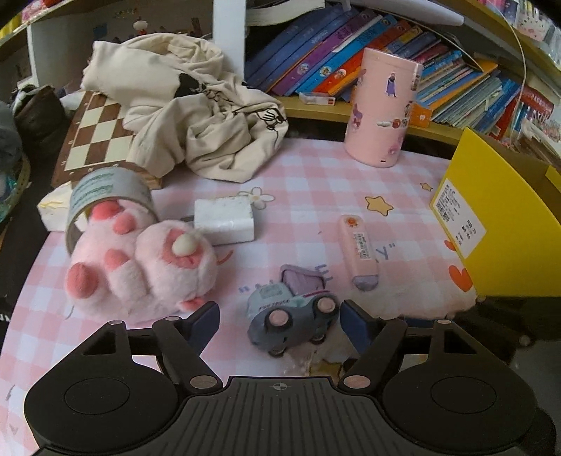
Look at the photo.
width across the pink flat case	26 millimeters.
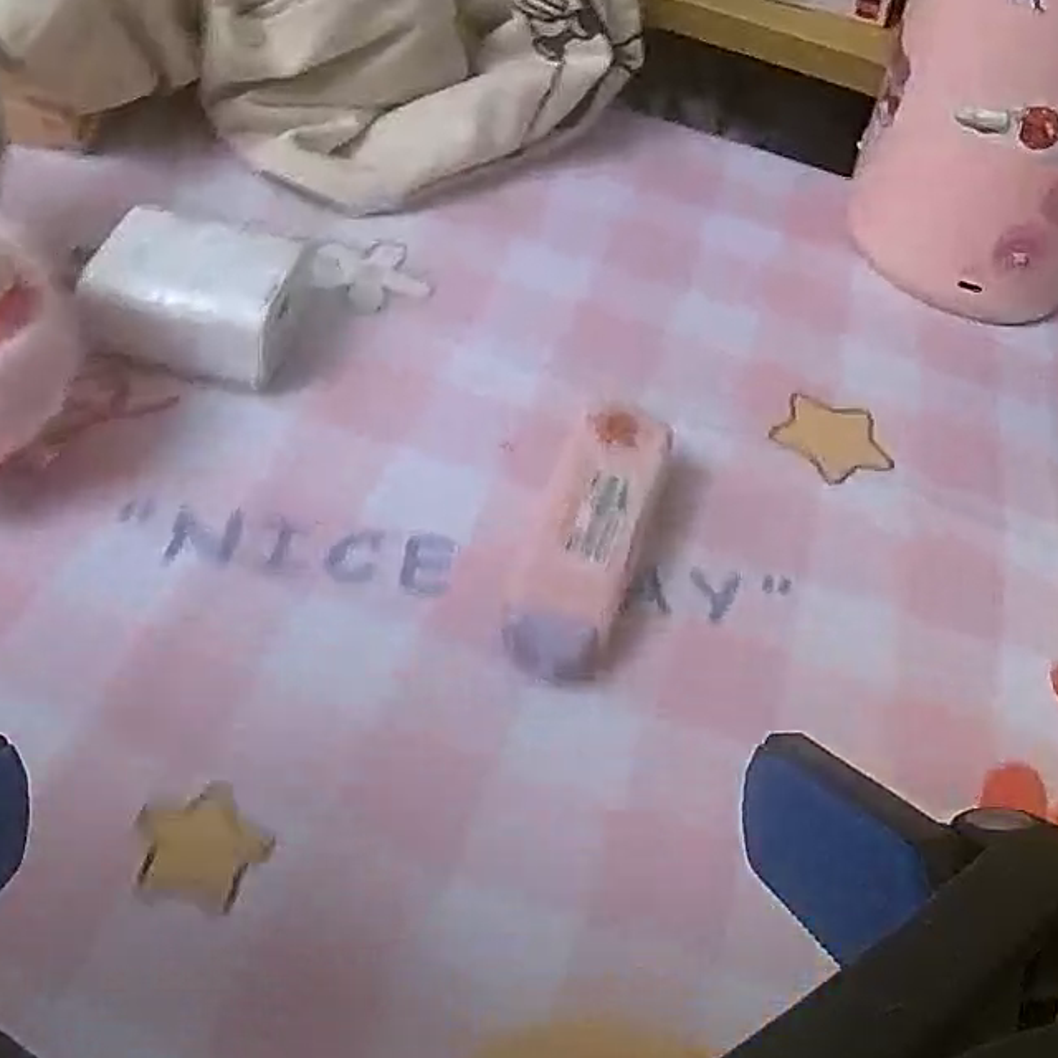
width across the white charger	56 millimeters.
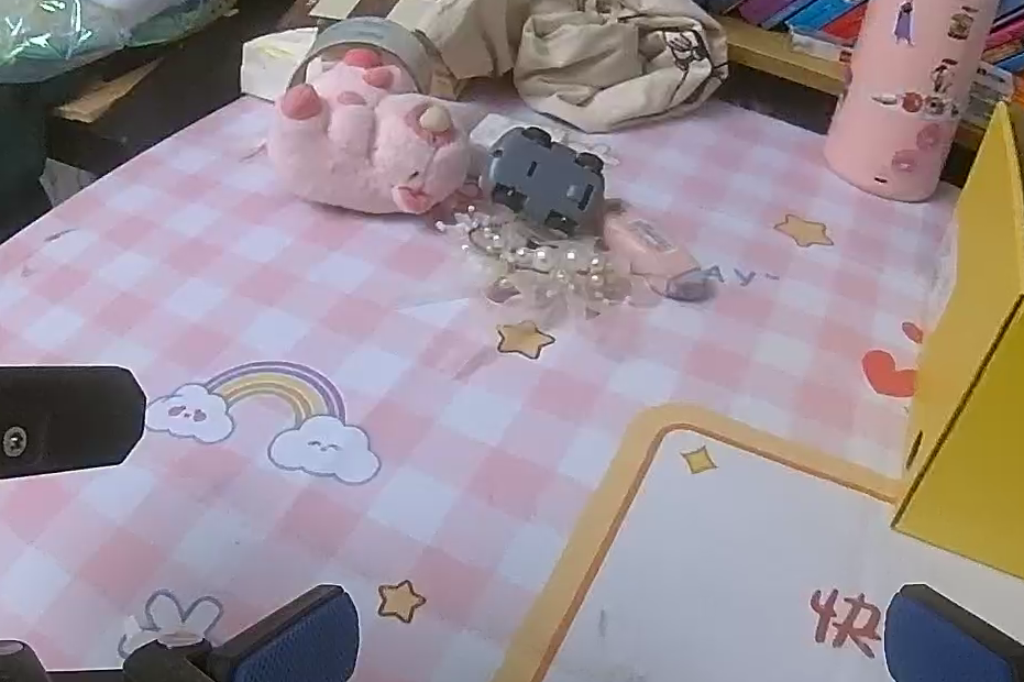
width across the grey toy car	64 millimeters.
